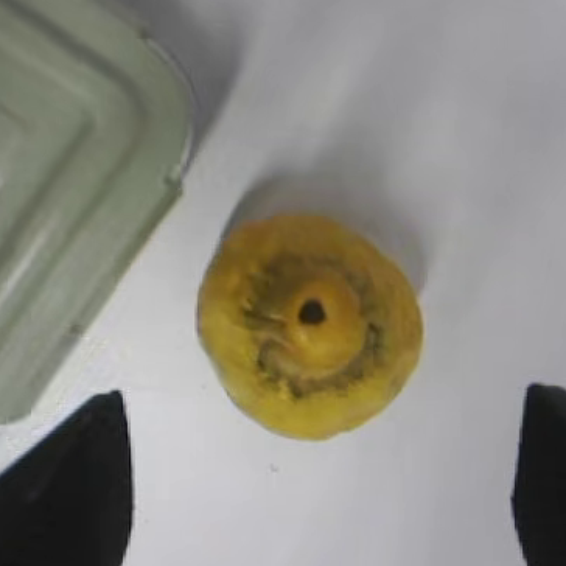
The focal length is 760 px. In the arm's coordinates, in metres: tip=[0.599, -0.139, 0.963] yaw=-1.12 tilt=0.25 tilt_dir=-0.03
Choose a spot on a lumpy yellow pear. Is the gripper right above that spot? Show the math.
Lumpy yellow pear: at (310, 327)
Where the gripper would land: (287, 328)
Error right in the image ≈ 0.006 m
Error up in the image ≈ 0.001 m
Image right, in the arm's axes = (cos(yaw), sin(yaw)) = (cos(-1.12), sin(-1.12)) = (0.436, -0.900)
Image up, in the arm's axes = (-sin(yaw), cos(yaw)) = (0.900, 0.436)
Move = error right * image right + error up * image up = 0.006 * (0.436, -0.900) + 0.001 * (0.900, 0.436) = (0.004, -0.005) m
New position = tip + move = (0.599, -0.139) + (0.004, -0.005) = (0.603, -0.144) m
Distance to move = sqrt(0.004^2 + (-0.005)^2) = 0.006 m
Lined up (within 0.02 m)? 0.006 < 0.02, so yes
